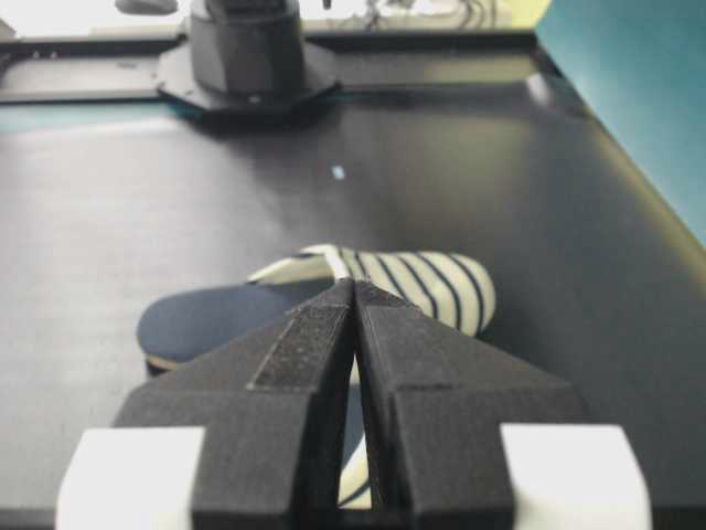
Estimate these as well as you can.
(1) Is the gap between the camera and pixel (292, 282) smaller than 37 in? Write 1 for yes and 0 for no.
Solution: 1
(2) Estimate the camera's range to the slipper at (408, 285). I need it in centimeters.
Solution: Looks like 49.9 cm.
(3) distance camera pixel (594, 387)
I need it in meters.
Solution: Estimated at 0.493 m.
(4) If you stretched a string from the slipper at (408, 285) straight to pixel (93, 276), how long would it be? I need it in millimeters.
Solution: That's roughly 263 mm.
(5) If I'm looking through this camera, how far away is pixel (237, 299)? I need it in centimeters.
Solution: Its depth is about 53.1 cm.
